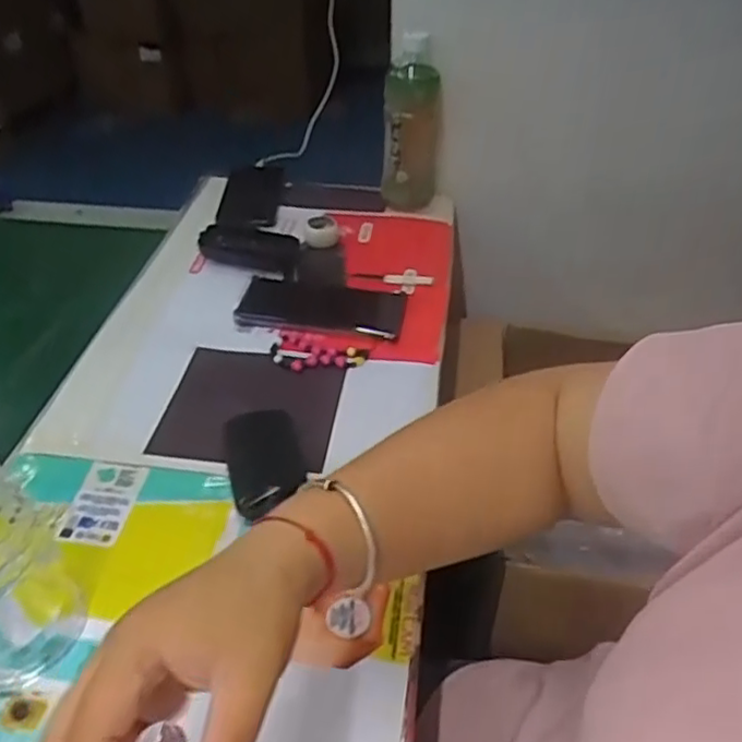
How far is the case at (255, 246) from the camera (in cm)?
78.0
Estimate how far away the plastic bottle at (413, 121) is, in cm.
82.9
